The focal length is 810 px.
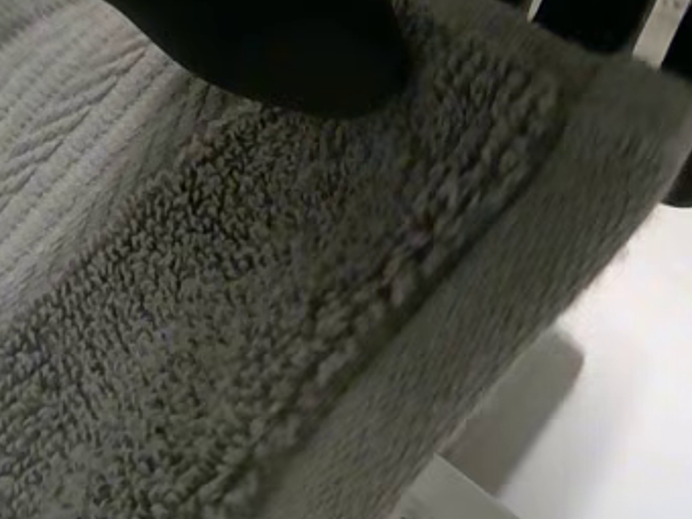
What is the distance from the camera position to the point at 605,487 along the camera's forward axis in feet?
0.868

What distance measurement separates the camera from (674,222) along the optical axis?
44.9cm

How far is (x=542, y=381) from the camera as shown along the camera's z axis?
0.970 feet

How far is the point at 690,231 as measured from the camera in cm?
45.0

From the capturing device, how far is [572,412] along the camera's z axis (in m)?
0.287

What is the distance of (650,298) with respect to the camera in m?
0.371

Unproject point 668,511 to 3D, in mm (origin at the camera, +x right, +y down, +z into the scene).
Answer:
(108, 85, 267)

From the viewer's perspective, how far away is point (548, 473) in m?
0.262

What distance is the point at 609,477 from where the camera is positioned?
0.269 m

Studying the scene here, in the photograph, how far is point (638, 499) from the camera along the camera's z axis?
10.47 inches
